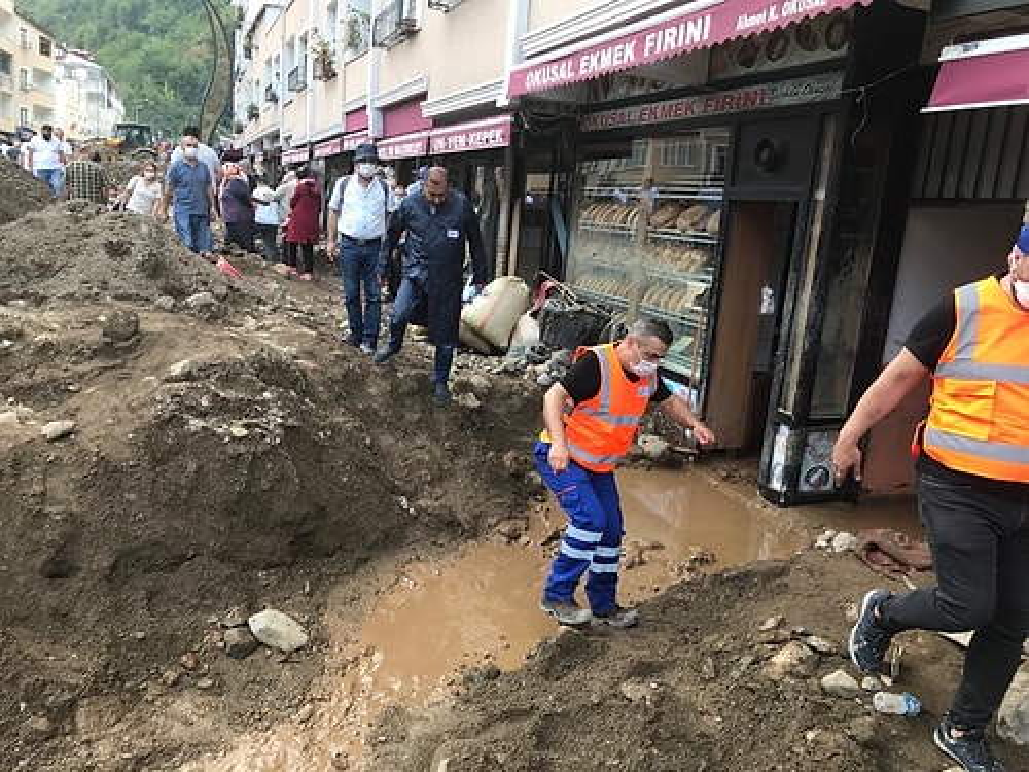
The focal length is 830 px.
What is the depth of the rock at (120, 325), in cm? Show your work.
Edge pixels: (100, 325), (140, 325)
True size ≈ 26.5 cm
Apparent size = 140 − 100 = 40 px
Distance = focal length × true size / apparent size = 830 × 26.5 / 40 = 549.9 cm
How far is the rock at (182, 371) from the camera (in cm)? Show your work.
Edge pixels: (166, 373), (198, 367)
True size ≈ 19.6 cm
Apparent size = √((198 − 166)² + (373 − 367)²) = 33 px
Distance = focal length × true size / apparent size = 830 × 19.6 / 33 = 493.0 cm
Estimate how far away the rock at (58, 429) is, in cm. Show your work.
Edge pixels: (40, 435), (76, 423)
True size ≈ 20.1 cm
Apparent size = √((76 − 40)² + (435 − 423)²) = 38 px
Distance = focal length × true size / apparent size = 830 × 20.1 / 38 = 439.0 cm
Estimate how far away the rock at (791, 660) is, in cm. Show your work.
Edge pixels: (765, 666), (816, 665)
True size ≈ 20.2 cm
Apparent size = √((816 − 765)² + (666 − 665)²) = 51 px
Distance = focal length × true size / apparent size = 830 × 20.2 / 51 = 328.7 cm
